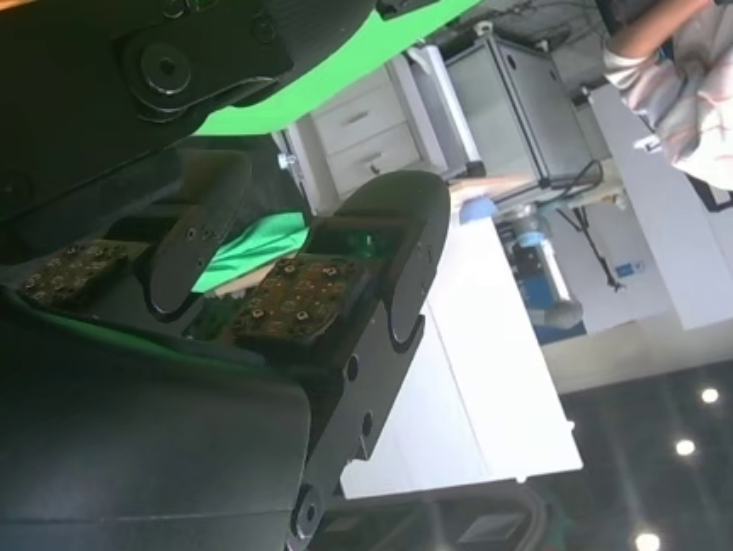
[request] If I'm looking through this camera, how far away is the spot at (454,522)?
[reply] 5.27 meters
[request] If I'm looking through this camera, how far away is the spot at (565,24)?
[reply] 2.81 meters
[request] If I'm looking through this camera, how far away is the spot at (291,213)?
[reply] 1.31 meters
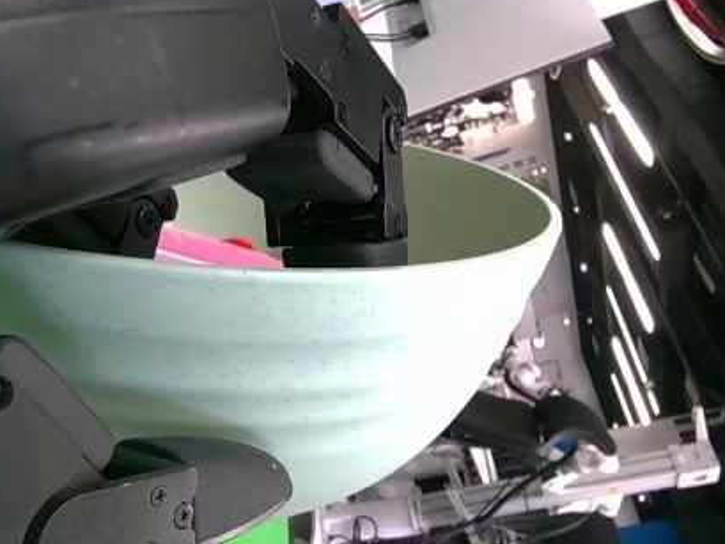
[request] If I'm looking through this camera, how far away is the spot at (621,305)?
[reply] 6.64 meters
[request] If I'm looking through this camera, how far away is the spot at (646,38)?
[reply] 5.75 meters
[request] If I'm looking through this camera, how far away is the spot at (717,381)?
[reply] 6.68 meters
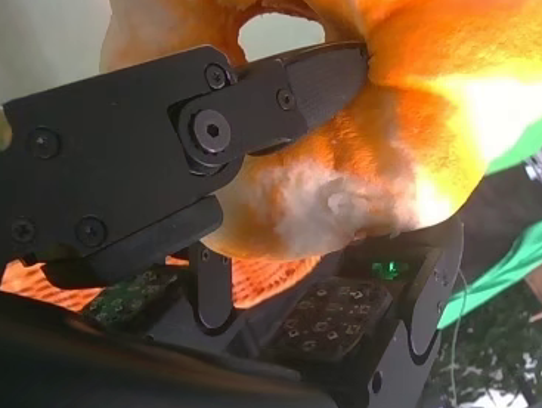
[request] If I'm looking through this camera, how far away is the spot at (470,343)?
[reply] 4.33 meters
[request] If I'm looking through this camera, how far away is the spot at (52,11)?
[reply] 0.23 meters
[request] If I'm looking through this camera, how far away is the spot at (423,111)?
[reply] 0.10 meters
